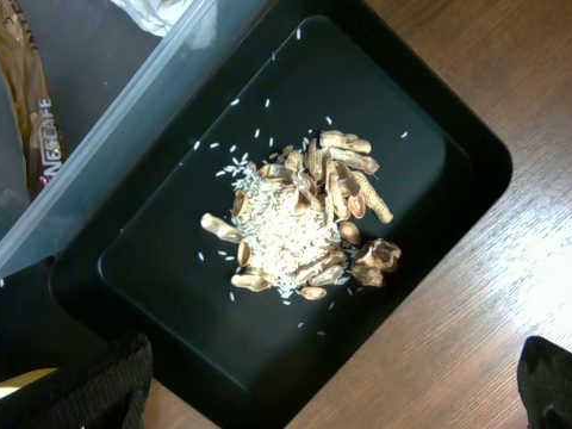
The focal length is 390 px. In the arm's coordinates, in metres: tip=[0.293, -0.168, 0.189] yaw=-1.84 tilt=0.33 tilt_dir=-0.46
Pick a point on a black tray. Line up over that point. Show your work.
Black tray: at (433, 131)
Going straight down, the gripper lands at: (316, 234)
Offset right in the image ~ 0.085 m
Offset up in the image ~ 0.075 m
Image right, in the arm's axes = (cos(yaw), sin(yaw)) = (cos(-1.84), sin(-1.84)) = (-0.266, -0.964)
Image up, in the arm's axes = (-sin(yaw), cos(yaw)) = (0.964, -0.266)
Move = offset right * image right + offset up * image up = 0.085 * (-0.266, -0.964) + 0.075 * (0.964, -0.266) = (0.050, -0.102) m
Target = tip + move = (0.293, -0.168) + (0.050, -0.102) = (0.343, -0.270) m
Distance to move = sqrt(0.050**2 + (-0.102)**2) = 0.114 m
Lined up before the move (within 0.02 m)? 0.114 >= 0.02, so no
